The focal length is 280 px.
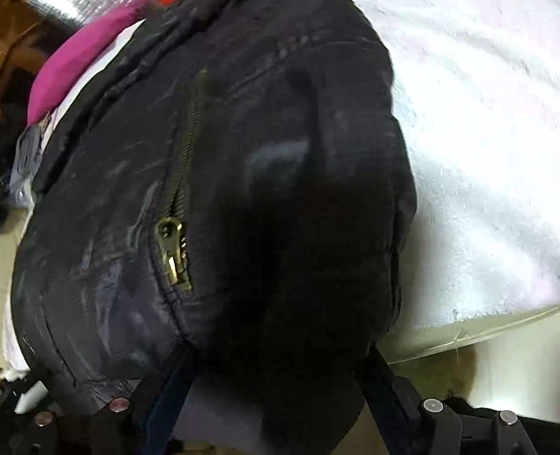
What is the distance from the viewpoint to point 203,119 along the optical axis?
0.12m

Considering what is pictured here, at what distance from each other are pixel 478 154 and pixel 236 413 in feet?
0.46

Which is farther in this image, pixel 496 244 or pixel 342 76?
pixel 342 76

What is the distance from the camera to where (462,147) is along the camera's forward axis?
0.271 feet

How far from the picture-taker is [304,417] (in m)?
0.09

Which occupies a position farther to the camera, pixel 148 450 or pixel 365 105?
pixel 365 105

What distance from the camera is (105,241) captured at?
13.0 centimetres

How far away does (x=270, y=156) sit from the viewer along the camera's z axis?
0.317 feet

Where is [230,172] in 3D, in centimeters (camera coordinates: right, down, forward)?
(-1.8, -2.0, 10.1)

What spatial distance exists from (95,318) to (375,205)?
14.9 cm

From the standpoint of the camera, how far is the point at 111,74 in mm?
234

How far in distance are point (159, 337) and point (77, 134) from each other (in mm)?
303

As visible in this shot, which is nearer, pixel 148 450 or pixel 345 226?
pixel 148 450

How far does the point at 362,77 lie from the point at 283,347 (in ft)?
0.34

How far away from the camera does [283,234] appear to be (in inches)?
3.74

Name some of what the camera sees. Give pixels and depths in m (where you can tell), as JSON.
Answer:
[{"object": "magenta garment", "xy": [83, 63], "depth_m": 0.525}, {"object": "brass zipper", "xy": [172, 253], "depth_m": 0.104}, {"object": "white fluffy towel-like blanket", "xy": [497, 132]}]

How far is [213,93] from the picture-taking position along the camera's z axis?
129 mm

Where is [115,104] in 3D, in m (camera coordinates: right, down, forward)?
(-0.171, -0.139, 0.244)
